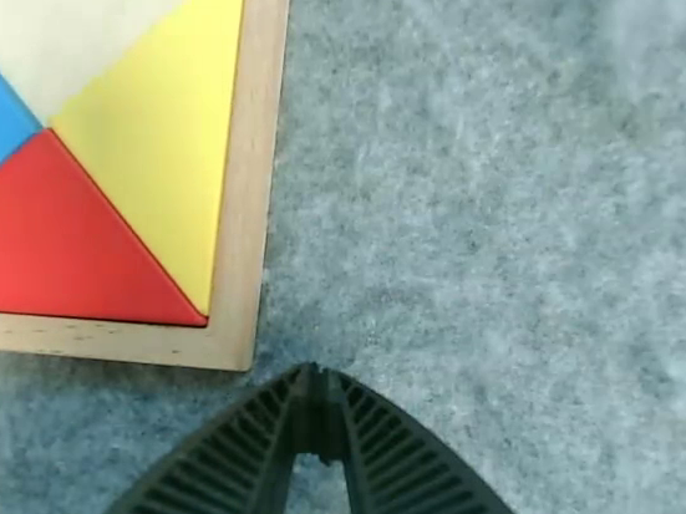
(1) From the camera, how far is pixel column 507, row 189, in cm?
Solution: 14.1 cm
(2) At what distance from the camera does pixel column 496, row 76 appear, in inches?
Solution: 5.8 in
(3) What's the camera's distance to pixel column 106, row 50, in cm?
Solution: 16.0 cm
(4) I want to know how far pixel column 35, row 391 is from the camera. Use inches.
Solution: 5.7 in
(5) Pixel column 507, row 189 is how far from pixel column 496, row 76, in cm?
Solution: 3.0 cm
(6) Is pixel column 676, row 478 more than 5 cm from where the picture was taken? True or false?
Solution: true
